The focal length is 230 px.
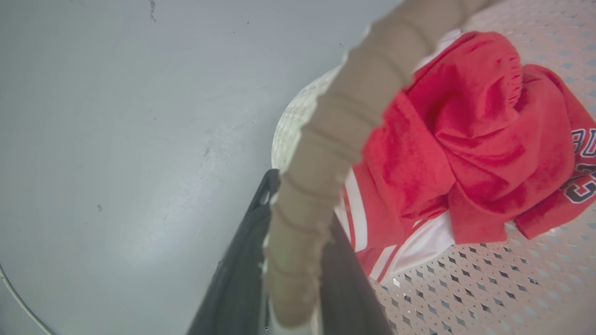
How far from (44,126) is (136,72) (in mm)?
201

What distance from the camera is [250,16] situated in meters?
0.413

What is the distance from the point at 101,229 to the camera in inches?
16.60

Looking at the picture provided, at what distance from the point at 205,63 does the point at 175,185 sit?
9.26 inches

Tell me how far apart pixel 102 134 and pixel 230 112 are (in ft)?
0.782

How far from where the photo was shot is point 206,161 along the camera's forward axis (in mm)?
439

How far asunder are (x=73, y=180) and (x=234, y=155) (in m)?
0.302

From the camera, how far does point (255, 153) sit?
44.9 centimetres

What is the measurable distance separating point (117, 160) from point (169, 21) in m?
0.273

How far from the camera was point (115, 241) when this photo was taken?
1.402 ft

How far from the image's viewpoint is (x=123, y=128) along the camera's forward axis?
416mm

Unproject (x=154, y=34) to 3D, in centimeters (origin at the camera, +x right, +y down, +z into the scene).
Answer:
(-25.8, -23.0, 40.9)

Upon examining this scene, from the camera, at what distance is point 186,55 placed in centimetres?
41.7

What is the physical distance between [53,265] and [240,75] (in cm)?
51.7

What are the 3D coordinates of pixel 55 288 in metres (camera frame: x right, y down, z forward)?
(-0.474, 0.255, 0.419)

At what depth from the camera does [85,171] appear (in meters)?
0.413

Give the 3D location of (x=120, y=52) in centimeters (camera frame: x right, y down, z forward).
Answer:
(-32.1, -19.7, 40.7)

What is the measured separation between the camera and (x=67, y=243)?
1.362ft
